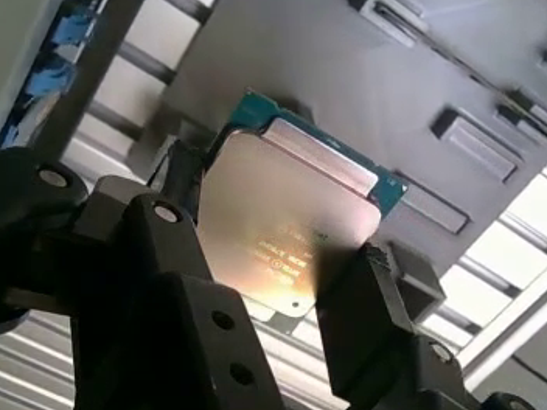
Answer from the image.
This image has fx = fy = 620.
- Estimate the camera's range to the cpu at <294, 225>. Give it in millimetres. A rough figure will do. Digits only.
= 139
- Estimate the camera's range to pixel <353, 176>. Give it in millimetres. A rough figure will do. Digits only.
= 139
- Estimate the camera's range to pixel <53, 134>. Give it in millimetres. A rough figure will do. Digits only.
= 343
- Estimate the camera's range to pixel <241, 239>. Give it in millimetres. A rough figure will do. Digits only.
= 139
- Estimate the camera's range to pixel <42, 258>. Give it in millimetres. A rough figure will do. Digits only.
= 98
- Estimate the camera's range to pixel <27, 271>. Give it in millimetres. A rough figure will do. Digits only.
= 97
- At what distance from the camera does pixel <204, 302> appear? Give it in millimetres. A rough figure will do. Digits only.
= 86
